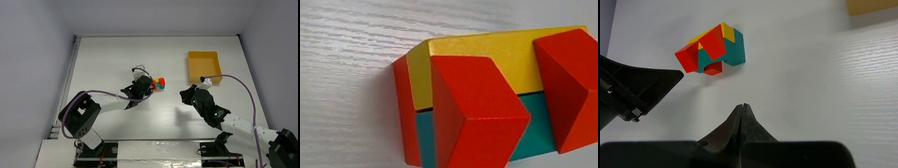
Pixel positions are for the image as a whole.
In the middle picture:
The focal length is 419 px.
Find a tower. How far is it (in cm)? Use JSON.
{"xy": [508, 109], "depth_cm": 13.8}
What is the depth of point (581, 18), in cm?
23.5
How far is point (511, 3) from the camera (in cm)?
22.0
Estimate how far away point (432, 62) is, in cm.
15.1
